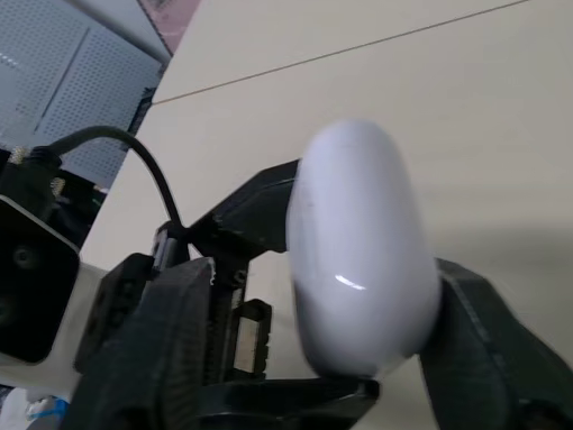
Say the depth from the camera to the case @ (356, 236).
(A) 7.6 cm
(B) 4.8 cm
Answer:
A
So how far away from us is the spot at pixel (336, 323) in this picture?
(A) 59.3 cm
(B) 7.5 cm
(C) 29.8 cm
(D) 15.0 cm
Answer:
B
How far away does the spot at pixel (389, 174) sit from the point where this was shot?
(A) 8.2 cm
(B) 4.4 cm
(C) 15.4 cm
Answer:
A
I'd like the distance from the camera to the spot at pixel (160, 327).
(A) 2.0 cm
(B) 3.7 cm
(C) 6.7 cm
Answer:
C
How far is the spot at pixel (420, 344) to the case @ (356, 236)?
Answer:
2.2 cm
